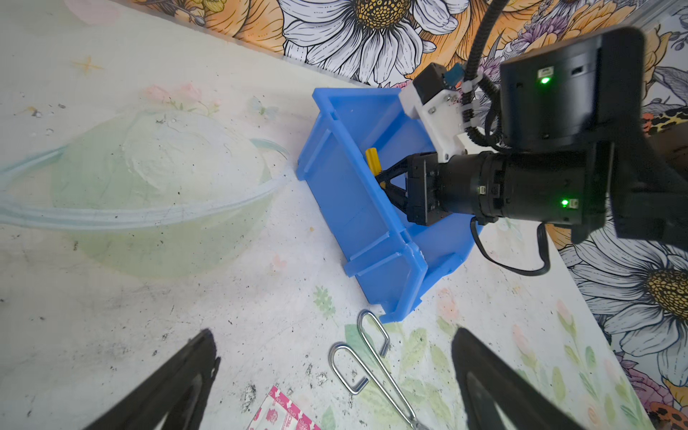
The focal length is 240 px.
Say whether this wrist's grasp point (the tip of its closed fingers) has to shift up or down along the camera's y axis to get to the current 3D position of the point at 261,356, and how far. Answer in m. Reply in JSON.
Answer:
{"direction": "down", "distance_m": 0.078}

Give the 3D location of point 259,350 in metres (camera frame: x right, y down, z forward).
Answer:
(-0.072, 0.125, 0.226)

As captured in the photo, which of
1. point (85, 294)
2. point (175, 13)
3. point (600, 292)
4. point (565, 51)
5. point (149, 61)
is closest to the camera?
point (565, 51)

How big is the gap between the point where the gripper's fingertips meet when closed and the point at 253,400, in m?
0.170

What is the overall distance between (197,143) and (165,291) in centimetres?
16.1

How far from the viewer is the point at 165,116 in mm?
286

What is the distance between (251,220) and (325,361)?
0.533 feet

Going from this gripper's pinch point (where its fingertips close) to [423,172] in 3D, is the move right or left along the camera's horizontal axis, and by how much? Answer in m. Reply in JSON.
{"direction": "right", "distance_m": 0.084}

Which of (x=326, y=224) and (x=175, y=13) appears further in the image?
(x=175, y=13)

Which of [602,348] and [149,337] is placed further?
[602,348]

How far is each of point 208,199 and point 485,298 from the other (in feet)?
1.432

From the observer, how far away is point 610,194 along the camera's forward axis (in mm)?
156

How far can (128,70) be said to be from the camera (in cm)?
29.2

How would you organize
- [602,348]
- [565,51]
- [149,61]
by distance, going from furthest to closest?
[602,348]
[149,61]
[565,51]

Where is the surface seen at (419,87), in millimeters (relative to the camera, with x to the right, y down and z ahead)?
(85, -114, 245)

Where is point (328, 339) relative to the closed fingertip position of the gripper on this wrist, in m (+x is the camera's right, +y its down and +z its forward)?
(-0.007, 0.081, 0.165)

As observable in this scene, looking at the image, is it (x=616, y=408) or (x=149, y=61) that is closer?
(x=149, y=61)

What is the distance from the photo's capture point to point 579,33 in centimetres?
54.5

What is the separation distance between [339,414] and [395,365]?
82mm

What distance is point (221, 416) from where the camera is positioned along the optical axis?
0.640 feet

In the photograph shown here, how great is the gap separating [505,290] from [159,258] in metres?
0.518

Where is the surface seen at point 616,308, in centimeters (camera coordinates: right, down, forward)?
(65.3, 21.9, 56.1)

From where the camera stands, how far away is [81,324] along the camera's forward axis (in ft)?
0.599

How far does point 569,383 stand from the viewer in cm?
39.9

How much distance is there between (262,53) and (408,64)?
0.316 metres

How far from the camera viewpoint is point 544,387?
1.215 feet

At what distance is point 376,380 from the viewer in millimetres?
259
